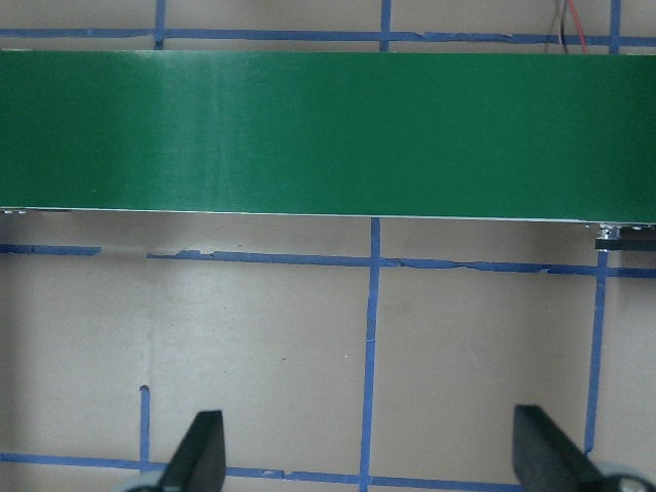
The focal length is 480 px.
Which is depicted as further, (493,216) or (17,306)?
(17,306)

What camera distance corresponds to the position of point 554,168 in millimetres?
425

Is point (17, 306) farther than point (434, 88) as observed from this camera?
Yes

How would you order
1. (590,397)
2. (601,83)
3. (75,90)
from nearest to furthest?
(601,83) < (75,90) < (590,397)

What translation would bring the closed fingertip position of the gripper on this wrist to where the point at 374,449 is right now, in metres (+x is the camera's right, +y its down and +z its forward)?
(0.037, 0.164, 0.359)

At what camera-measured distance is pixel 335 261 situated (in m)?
0.513

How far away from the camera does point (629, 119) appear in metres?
0.420

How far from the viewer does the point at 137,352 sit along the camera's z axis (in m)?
0.528

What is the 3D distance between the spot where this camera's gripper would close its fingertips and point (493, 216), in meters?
0.312

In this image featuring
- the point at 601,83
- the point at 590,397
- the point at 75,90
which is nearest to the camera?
the point at 601,83

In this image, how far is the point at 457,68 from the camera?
1.392ft

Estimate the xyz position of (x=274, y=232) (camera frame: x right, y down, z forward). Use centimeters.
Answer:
(-6.0, -1.5, 51.5)

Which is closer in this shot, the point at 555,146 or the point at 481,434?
the point at 555,146

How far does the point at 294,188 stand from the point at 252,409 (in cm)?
25.4

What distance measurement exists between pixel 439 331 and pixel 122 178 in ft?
1.159

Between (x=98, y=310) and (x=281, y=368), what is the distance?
21.3cm

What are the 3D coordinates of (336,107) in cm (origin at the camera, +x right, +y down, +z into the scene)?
(0.6, -12.6, 43.3)

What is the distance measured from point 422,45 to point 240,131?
21.7 cm

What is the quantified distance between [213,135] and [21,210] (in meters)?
0.206

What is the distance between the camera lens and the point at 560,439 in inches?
4.80

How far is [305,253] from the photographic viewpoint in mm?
514

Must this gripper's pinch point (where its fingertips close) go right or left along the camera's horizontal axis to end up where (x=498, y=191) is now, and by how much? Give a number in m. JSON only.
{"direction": "right", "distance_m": 0.139}

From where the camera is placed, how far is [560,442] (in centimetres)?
12.0

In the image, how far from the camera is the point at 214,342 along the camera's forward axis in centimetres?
52.3

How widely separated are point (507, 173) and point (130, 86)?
0.355 meters

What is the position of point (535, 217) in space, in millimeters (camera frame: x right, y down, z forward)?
(184, -25, 427)

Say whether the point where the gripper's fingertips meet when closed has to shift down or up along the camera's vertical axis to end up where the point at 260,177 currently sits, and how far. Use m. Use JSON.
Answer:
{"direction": "up", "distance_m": 0.121}
